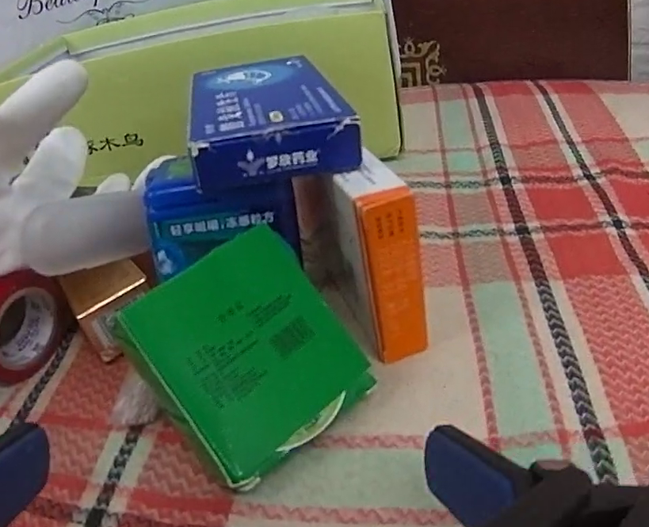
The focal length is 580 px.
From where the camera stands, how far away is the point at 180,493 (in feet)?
0.549

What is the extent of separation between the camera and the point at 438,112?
400mm

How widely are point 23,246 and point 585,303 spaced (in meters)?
0.219

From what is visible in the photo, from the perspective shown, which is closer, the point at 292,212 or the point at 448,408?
the point at 448,408

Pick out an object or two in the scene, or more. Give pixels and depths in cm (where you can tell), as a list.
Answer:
- plaid bed [590, 247]: 25.5 cm
- red tape roll [12, 326]: 21.3 cm
- teal box [218, 223]
- blue box [273, 120]: 18.9 cm
- open lime box [167, 68]: 31.8 cm
- orange-and-white box [384, 263]: 19.1 cm

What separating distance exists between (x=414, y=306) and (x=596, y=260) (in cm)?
10.3

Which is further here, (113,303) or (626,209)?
(626,209)

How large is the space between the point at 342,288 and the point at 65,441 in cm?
12.2

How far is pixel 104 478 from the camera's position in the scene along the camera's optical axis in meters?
0.174

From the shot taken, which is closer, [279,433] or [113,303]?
[279,433]

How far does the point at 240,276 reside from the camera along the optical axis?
0.174 meters

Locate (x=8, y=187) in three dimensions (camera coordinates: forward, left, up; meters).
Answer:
(0.192, 0.114, 0.029)

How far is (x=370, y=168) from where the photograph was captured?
197 mm

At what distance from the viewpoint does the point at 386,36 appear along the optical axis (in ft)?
0.991

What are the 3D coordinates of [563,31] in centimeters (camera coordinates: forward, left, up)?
(43.9, -20.5, 19.2)

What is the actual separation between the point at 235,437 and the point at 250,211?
0.265 ft

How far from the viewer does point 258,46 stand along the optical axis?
1.008 feet

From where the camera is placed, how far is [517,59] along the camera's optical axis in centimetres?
45.9
